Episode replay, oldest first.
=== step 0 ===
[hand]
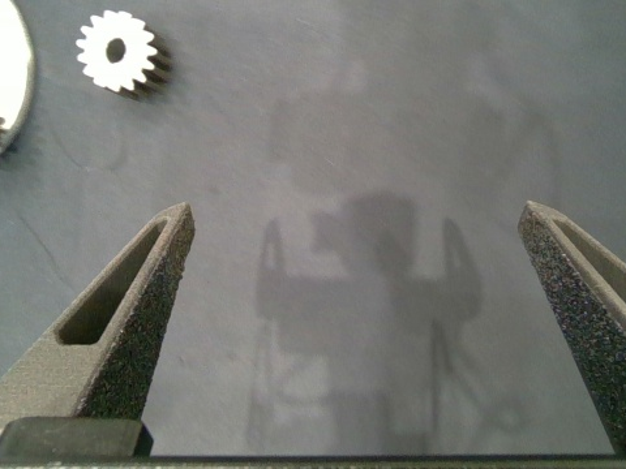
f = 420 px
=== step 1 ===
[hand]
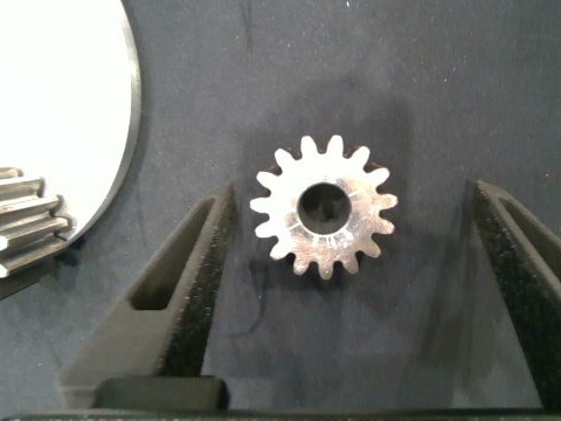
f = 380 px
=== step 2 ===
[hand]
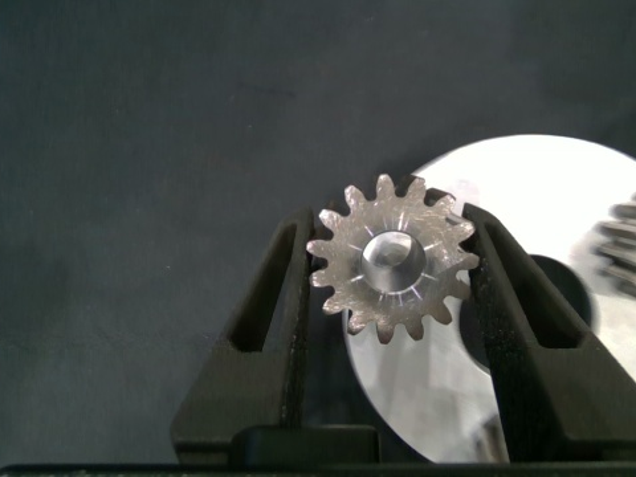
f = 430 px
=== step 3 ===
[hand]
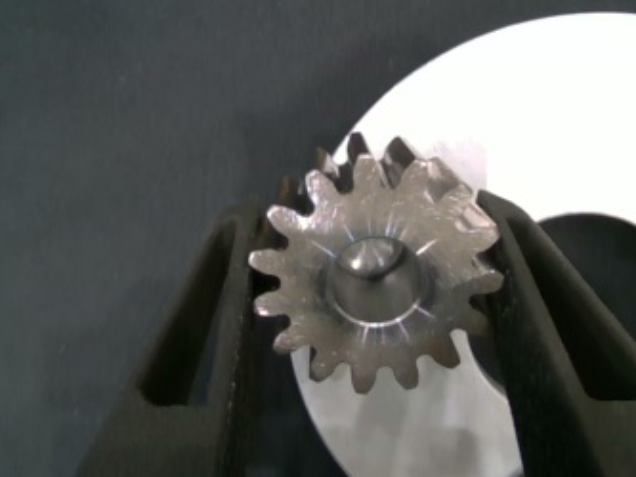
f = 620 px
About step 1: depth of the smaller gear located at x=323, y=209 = 12 cm
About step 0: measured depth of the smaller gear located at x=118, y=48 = 24 cm
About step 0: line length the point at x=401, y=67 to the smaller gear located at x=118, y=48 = 16 cm
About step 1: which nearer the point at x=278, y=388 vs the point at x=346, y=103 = the point at x=346, y=103
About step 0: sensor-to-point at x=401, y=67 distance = 24 cm
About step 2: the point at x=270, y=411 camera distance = 7 cm
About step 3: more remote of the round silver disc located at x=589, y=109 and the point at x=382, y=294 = the round silver disc located at x=589, y=109
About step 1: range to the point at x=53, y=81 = 13 cm
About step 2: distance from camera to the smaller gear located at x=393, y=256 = 10 cm
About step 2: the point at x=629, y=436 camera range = 6 cm
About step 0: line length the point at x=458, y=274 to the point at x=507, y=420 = 9 cm
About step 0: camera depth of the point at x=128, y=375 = 8 cm
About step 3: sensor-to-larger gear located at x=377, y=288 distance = 10 cm
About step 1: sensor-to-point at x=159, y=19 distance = 13 cm
